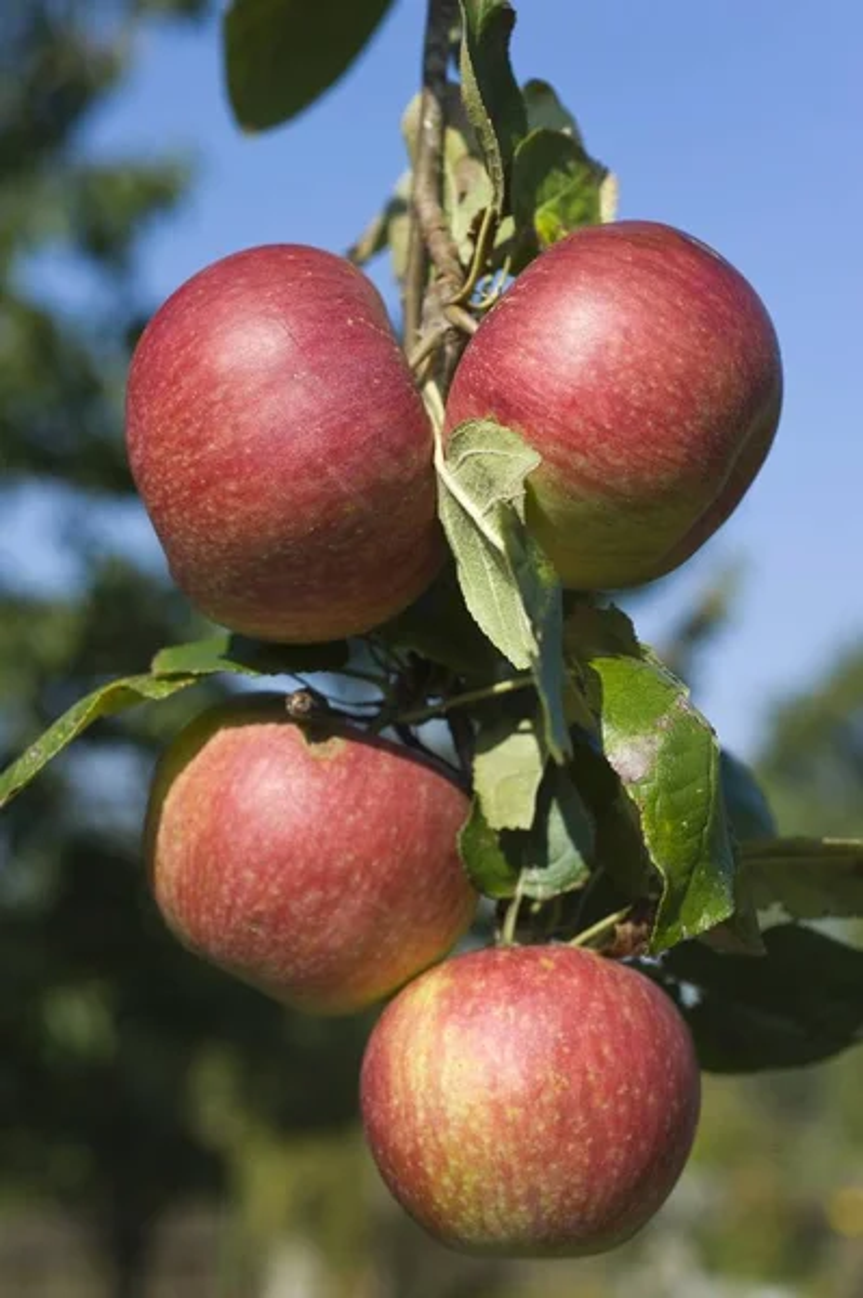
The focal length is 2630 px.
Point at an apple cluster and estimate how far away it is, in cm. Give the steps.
Pixel: (370, 812)
Opposite edges: (353, 267), (457, 1244)
Apparent size = sqrt((457 - 353)^2 + (1244 - 267)^2) = 983 px
Physical size: about 19.6 cm
Distance from the camera = focal length * physical size / apparent size = 2630 * 19.6 / 983 = 52.4 cm
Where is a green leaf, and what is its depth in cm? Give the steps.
Pixel: (505, 559)
Opposite edges: (466, 425), (561, 758)
Apparent size = sqrt((561 - 466)^2 + (758 - 425)^2) = 346 px
Physical size: about 6.6 cm
Distance from the camera = focal length * physical size / apparent size = 2630 * 6.6 / 346 = 50.2 cm
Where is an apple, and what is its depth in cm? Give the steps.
Pixel: (286, 448)
Opposite edges: (239, 254), (329, 639)
Apparent size = sqrt((329 - 239)^2 + (639 - 254)^2) = 395 px
Physical size: about 7.9 cm
Distance from the camera = focal length * physical size / apparent size = 2630 * 7.9 / 395 = 52.6 cm
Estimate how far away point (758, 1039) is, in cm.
60.1
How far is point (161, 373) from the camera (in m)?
0.53
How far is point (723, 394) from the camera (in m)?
0.52
